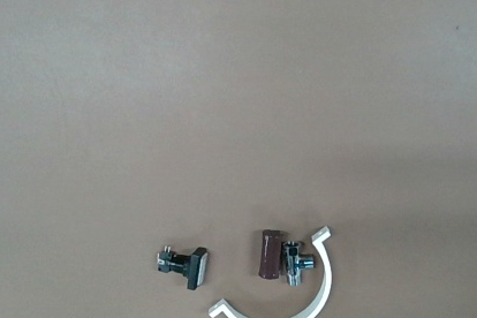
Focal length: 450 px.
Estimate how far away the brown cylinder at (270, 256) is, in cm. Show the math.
Physical span: about 6.5 cm
Edge pixels: (269, 279), (273, 231)
Span in the image = sqrt((273 - 269)^2 + (279 - 231)^2) = 48 px
Distance from the camera = focal length * physical span / span in the image = 450 * 6.5 / 48 = 60.9 cm
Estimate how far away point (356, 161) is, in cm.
59.1
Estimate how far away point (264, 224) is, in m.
0.605
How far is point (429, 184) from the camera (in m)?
0.596
